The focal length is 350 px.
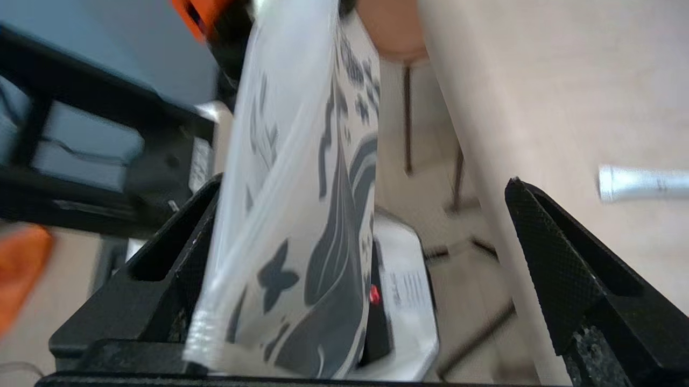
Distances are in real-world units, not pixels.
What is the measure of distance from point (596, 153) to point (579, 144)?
1.3cm

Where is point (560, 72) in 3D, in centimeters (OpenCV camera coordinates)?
(18.1, -10.4, 29.4)

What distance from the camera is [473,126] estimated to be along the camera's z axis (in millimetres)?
309

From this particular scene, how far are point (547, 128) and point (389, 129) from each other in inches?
38.57

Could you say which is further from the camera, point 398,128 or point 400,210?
point 398,128

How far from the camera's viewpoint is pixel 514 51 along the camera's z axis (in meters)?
0.31

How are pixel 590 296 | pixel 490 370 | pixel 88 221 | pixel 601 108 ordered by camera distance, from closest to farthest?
pixel 590 296, pixel 88 221, pixel 601 108, pixel 490 370

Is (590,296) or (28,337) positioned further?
(28,337)

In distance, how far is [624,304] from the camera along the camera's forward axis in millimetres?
73

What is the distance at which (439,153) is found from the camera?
1146 mm

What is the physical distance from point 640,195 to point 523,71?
0.14 m

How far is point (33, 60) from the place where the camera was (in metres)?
0.19

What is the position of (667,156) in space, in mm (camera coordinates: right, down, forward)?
(228, -27, 246)

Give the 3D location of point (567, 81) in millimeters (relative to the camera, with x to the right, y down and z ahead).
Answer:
(183, -94, 289)

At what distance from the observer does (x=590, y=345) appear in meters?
0.08

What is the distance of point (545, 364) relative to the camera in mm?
238

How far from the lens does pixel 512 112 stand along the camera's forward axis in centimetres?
29.0

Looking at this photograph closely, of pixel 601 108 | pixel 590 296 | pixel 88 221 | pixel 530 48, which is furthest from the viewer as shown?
pixel 530 48

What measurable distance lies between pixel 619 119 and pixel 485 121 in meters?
0.10

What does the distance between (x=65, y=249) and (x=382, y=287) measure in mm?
1254

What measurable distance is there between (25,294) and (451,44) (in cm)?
162.7

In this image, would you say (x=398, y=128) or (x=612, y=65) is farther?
(x=398, y=128)

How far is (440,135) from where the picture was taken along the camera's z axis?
117.3 cm
